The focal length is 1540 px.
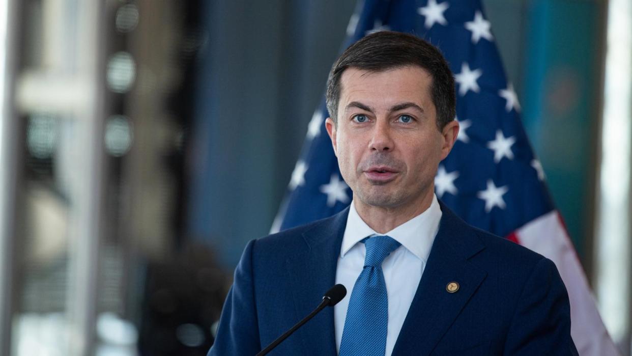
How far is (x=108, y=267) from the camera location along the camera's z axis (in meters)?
9.37

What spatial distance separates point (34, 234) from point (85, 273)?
1.58 ft

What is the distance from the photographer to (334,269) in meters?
3.51

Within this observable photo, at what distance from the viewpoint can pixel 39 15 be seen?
349 inches

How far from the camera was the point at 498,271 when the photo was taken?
3.29 metres

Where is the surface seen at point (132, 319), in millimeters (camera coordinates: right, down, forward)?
(-1121, 862, 9398)

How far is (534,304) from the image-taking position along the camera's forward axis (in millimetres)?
3158

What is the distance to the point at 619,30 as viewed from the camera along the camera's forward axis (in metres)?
9.86

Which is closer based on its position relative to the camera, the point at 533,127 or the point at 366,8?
the point at 366,8

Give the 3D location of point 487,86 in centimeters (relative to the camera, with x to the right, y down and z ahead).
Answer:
(59, -31, 528)

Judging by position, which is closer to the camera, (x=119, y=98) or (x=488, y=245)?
(x=488, y=245)

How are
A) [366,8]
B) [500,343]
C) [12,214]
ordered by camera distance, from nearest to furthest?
[500,343], [366,8], [12,214]

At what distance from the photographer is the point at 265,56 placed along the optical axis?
9.77 meters

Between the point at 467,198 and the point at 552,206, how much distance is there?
0.28 m

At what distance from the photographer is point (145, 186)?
950cm

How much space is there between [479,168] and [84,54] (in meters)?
4.52

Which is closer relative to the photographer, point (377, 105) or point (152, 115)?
point (377, 105)

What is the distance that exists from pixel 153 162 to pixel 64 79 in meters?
0.82

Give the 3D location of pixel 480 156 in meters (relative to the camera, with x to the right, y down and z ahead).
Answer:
(0.56, -0.07, 5.21)

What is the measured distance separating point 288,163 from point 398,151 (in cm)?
644

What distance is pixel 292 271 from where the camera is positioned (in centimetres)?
357

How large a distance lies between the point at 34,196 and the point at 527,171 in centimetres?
443

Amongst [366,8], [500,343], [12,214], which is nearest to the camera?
[500,343]
